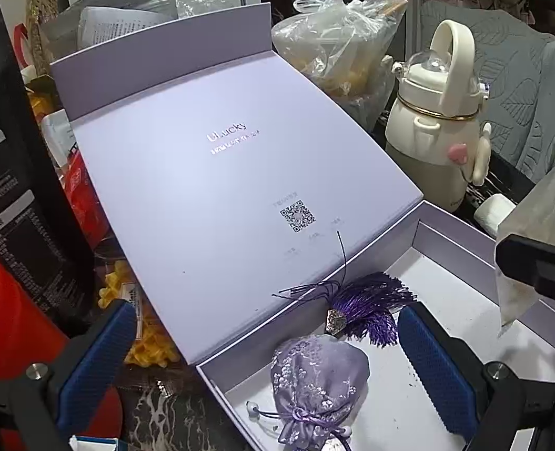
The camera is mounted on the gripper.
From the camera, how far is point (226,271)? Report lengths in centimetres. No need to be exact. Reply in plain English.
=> 19 centimeters, roughly.
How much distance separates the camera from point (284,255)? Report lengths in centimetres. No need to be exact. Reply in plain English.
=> It's about 21 centimeters away.
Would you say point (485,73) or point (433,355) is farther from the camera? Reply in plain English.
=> That would be point (485,73).
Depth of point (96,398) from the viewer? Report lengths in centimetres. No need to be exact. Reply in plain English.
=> Looks like 7 centimeters.
